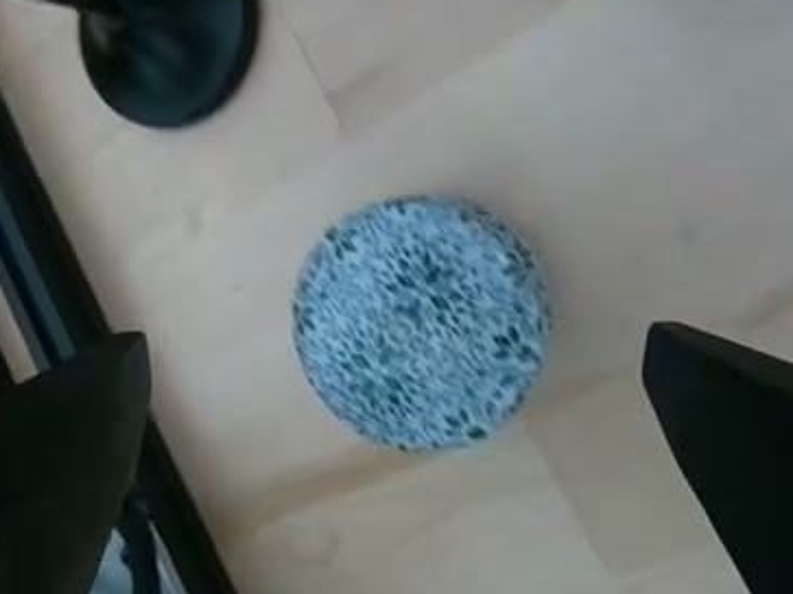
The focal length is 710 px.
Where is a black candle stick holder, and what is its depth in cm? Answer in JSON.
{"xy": [169, 20], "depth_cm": 23.7}
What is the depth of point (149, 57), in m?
0.242
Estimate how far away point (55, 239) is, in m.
0.266
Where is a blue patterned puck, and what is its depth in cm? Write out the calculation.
Pixel: (420, 324)
Edges: (293, 324), (549, 324)
Apparent size = 549 - 293 = 256 px
Physical size ≈ 6.7 cm
Distance = focal length · physical size / apparent size = 710 · 6.7 / 256 = 18.6 cm
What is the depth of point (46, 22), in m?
0.271
